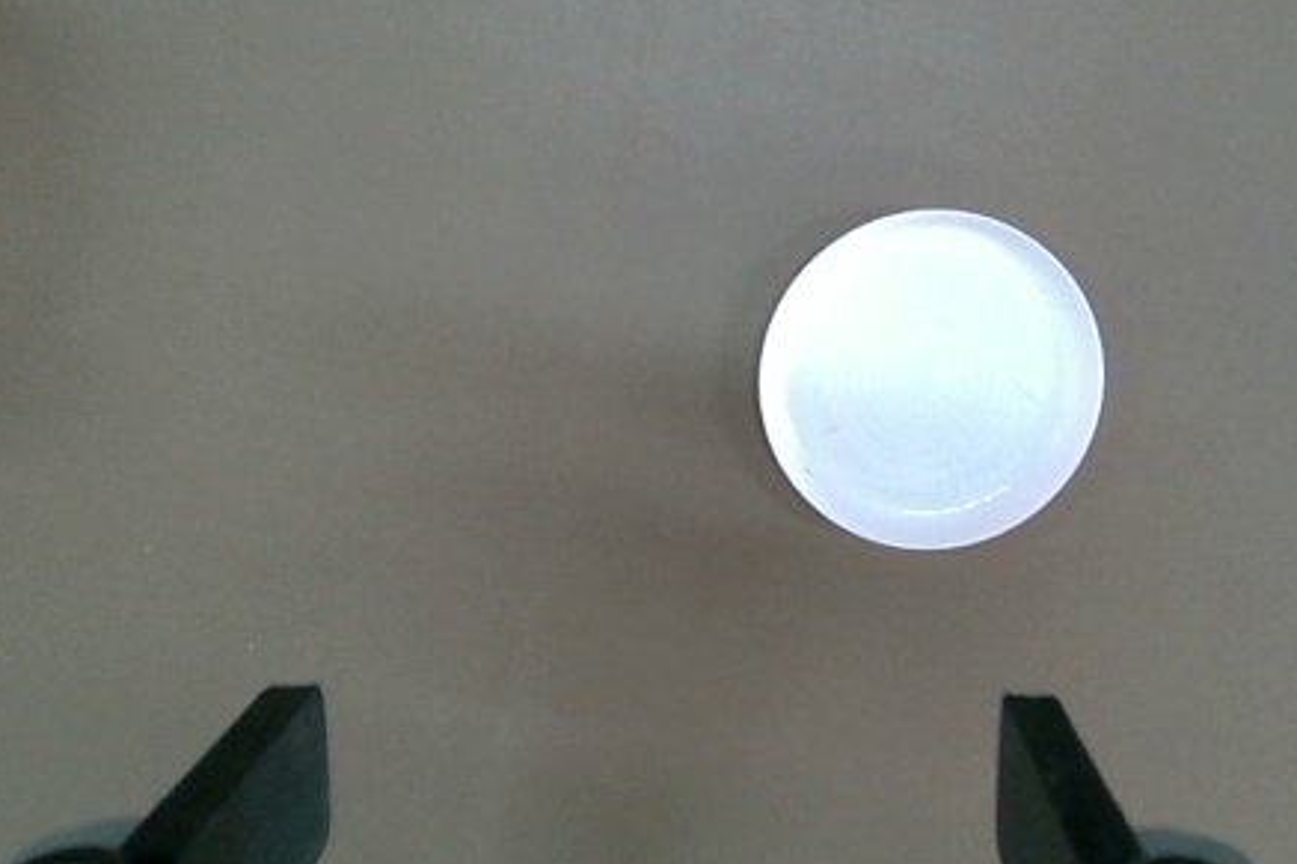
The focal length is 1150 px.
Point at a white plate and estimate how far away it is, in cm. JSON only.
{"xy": [930, 351], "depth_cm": 62.2}
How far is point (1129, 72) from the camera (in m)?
0.610
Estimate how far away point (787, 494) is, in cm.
63.9
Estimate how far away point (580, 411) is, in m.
0.631
